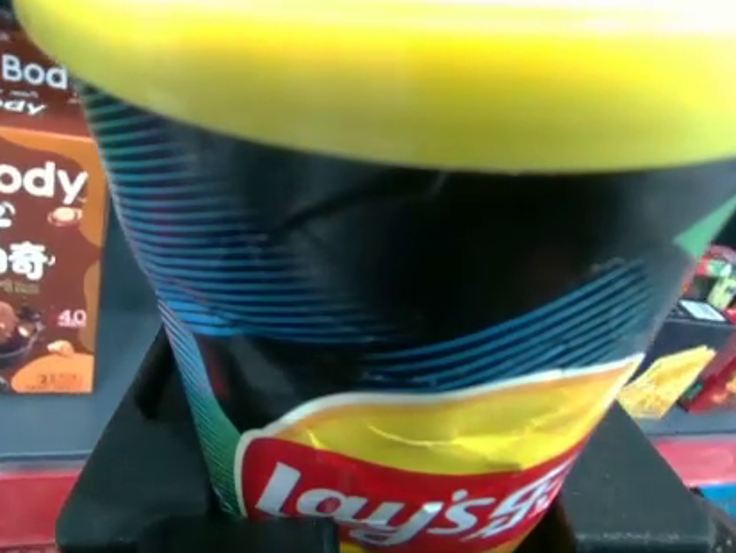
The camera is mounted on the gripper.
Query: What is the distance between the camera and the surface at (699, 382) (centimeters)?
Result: Approximately 50.0 centimeters
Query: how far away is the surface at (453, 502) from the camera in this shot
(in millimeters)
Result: Approximately 66 millimeters
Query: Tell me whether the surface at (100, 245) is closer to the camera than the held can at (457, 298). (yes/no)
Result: No
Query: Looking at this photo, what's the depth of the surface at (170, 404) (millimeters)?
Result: Approximately 87 millimeters
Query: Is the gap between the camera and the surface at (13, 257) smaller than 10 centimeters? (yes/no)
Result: No
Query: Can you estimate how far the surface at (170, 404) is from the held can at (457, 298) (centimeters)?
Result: Approximately 5.7 centimeters
